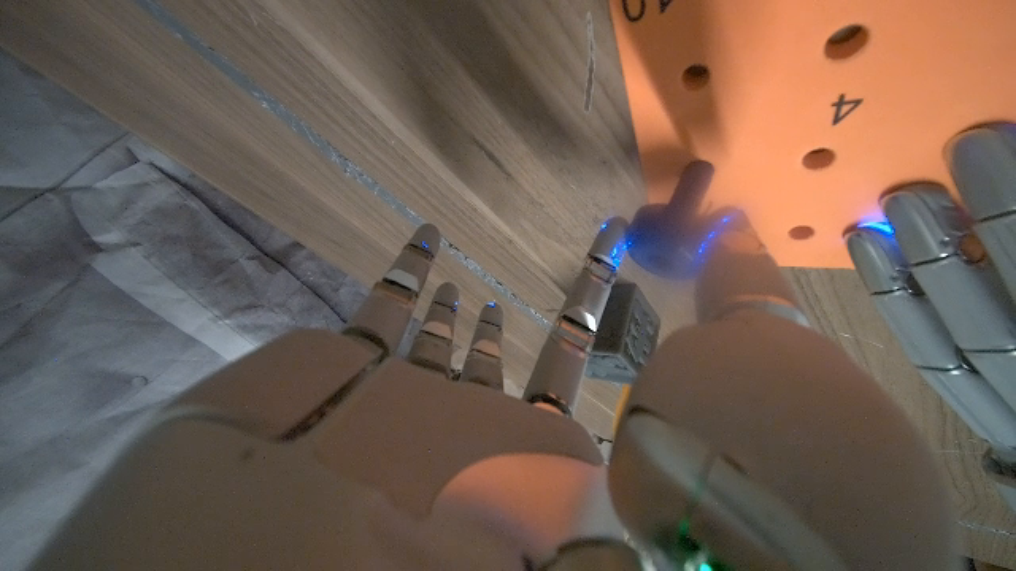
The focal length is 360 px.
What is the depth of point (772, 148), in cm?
13.0
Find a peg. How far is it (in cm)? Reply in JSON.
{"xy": [683, 237], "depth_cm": 12.7}
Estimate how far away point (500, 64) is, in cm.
15.4
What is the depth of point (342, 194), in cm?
30.5
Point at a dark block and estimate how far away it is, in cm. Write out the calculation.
Position in the image: (627, 335)
Edges: (613, 380), (641, 293)
Size in pixels = sqrt((641 - 613)^2 + (380 - 293)^2) = 91 px
Real size ≈ 6.3 cm
Distance from the camera = focal length * real size / size in pixels = 360 * 6.3 / 91 = 24.9 cm
